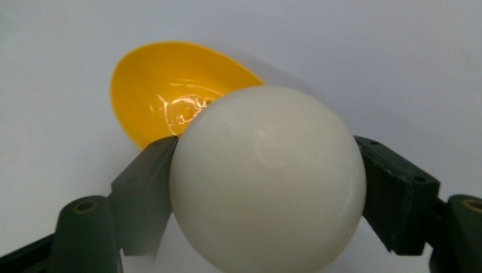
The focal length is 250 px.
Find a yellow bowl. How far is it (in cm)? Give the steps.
Position in the image: (173, 76)
Opposite edges: (117, 117), (219, 53)
Size in the image = √((219 - 117)² + (117 - 53)²) = 120 px
Physical size ≈ 7.8 cm
Distance = focal length × physical size / size in the image = 250 × 7.8 / 120 = 16.2 cm
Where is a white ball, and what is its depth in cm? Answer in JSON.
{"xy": [268, 184], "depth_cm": 6.4}
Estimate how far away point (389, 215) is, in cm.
7.0
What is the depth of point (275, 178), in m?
0.064
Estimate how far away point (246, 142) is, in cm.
6.7
